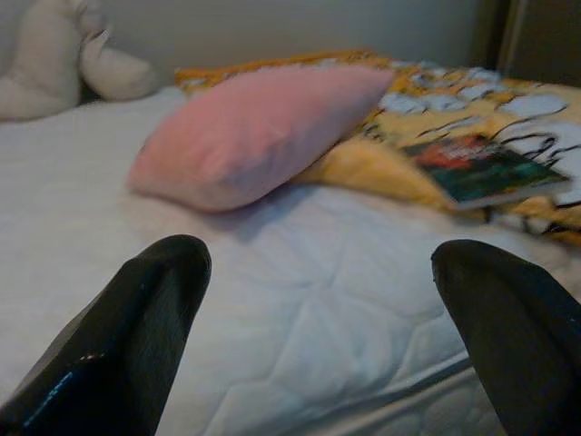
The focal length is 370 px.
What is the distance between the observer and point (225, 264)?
1.365 ft

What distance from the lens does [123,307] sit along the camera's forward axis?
0.212 feet

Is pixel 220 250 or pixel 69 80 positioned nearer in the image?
pixel 220 250

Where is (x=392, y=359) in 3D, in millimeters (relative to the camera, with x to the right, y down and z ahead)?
(95, 133, 354)

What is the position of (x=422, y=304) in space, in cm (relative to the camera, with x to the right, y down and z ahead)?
(13.2, 8.7, 37.9)

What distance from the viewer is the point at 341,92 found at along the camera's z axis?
1.736ft

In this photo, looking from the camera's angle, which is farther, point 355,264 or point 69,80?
point 69,80

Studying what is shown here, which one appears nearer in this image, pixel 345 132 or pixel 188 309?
pixel 188 309

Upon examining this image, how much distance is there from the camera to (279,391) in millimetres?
324

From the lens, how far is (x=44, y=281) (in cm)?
41.6

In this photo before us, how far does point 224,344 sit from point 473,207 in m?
0.31

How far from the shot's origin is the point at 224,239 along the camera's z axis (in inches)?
17.91

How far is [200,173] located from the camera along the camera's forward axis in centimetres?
42.0

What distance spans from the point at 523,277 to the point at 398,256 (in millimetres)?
348

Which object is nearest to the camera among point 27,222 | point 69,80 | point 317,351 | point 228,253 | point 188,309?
point 188,309

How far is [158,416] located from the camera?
3.03 inches

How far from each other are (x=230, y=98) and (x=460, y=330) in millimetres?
435

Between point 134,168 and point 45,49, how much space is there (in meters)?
0.76

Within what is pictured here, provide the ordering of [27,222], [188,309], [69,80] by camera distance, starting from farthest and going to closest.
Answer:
1. [69,80]
2. [27,222]
3. [188,309]

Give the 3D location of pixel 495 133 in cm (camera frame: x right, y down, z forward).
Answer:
(31.2, -13.1, 56.9)

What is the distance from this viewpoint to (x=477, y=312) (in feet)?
0.28

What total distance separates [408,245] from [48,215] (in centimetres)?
50.7

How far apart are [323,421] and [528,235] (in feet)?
1.03
